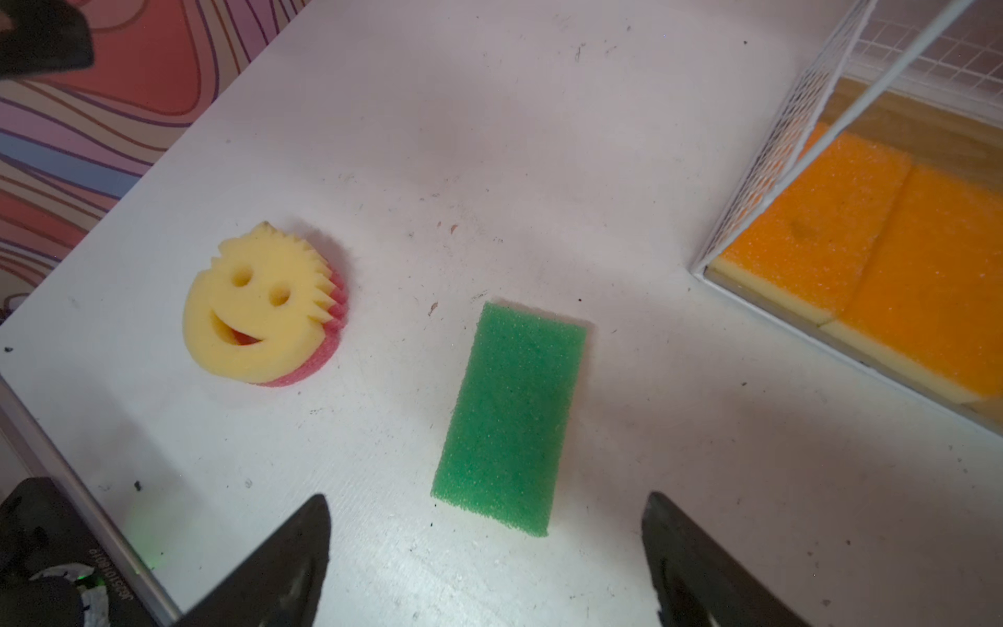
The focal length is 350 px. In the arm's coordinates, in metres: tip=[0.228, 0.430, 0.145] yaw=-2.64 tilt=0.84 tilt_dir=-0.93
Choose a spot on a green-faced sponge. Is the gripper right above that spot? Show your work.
Green-faced sponge: pixel (510, 419)
Where the gripper would land: (507, 482)
Offset right in the picture: about 0.003 m
Offset up in the picture: about 0.033 m
Picture right, in the arm's axes = (cos(yaw), sin(yaw)) = (cos(-2.64), sin(-2.64)) = (-0.877, -0.481)
Picture up, in the arm's axes = (-sin(yaw), cos(yaw)) = (0.481, -0.877)
Move = offset right * picture right + offset up * picture up = 0.003 * (-0.877, -0.481) + 0.033 * (0.481, -0.877) = (0.013, -0.030) m
Goal = tip + move = (0.228, 0.430) + (0.013, -0.030) = (0.241, 0.400) m
Length of the move = sqrt(0.013^2 + (-0.030)^2) = 0.033 m
Lined up (within 0.02 m)? 0.033 >= 0.02, so no
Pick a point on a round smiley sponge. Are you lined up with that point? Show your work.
Round smiley sponge: pixel (265, 304)
Where the gripper would land: (507, 482)
Offset right in the picture: about -0.157 m
Offset up in the picture: about 0.103 m
Picture right, in the arm's axes = (cos(yaw), sin(yaw)) = (cos(-2.64), sin(-2.64)) = (-0.877, -0.481)
Picture up, in the arm's axes = (-sin(yaw), cos(yaw)) = (0.481, -0.877)
Move = offset right * picture right + offset up * picture up = -0.157 * (-0.877, -0.481) + 0.103 * (0.481, -0.877) = (0.187, -0.015) m
Goal = tip + move = (0.228, 0.430) + (0.187, -0.015) = (0.415, 0.415) m
Length of the move = sqrt(0.187^2 + (-0.015)^2) = 0.188 m
Lined up (within 0.02 m)? 0.188 >= 0.02, so no
